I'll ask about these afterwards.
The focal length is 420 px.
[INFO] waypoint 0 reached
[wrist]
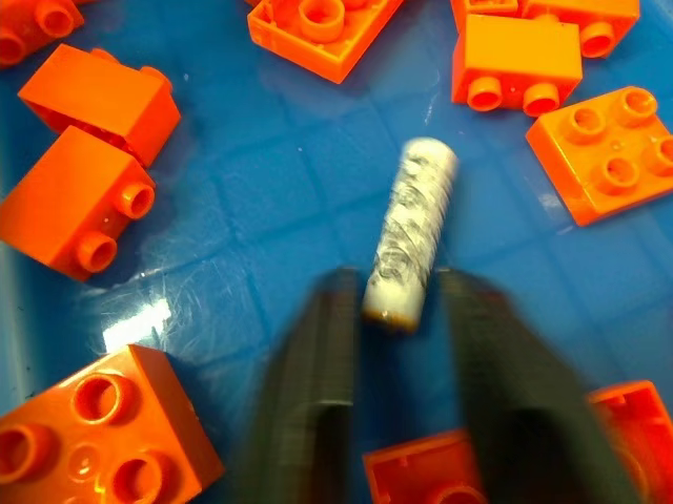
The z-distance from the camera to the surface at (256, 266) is 11.0 centimeters.
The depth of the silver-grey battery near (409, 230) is 10.2 centimeters.
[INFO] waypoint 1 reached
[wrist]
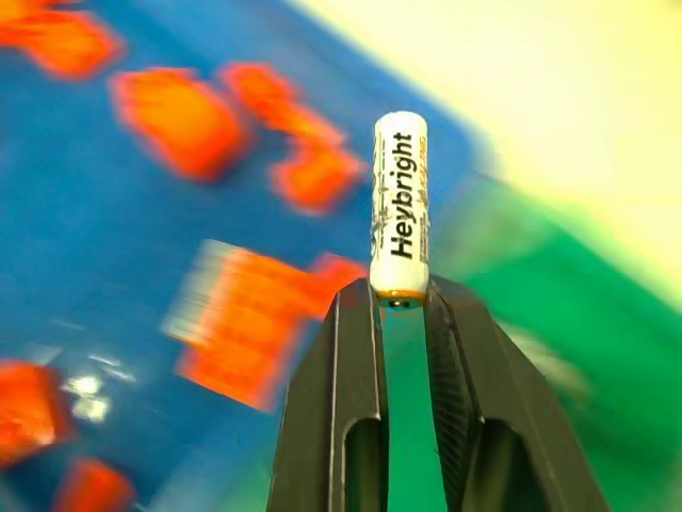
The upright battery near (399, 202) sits 10.2 centimeters from the camera.
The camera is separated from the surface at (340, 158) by 20.3 centimeters.
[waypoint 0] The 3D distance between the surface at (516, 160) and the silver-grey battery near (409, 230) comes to 4.7 centimeters.
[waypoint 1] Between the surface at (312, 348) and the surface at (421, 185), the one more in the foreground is the surface at (312, 348).
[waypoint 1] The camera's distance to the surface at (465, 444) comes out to 6.2 centimeters.
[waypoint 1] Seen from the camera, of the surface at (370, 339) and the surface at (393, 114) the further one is the surface at (393, 114).
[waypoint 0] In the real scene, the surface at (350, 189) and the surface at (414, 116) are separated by 3.3 centimeters, point to point.
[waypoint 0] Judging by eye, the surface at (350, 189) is 11.8 centimeters from the camera.
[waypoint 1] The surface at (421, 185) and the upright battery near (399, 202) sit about 1.0 centimeters from each other.
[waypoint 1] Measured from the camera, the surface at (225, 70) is 21.3 centimeters away.
